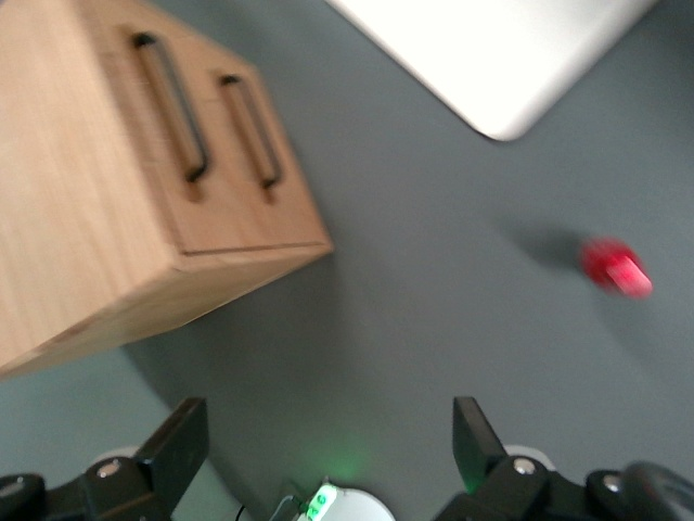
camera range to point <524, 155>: 56.2 cm
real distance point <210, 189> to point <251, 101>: 20.3 cm
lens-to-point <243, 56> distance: 70.0 cm
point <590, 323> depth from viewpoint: 55.1 cm
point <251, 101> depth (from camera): 58.9 cm
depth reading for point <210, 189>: 45.2 cm
